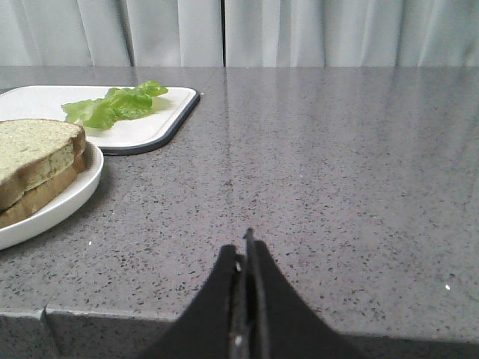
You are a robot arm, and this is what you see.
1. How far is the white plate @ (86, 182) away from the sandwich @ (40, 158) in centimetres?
4.4 cm
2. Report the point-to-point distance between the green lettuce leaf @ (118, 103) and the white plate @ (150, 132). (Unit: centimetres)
8.5 cm
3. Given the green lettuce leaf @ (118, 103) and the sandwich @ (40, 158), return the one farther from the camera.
the green lettuce leaf
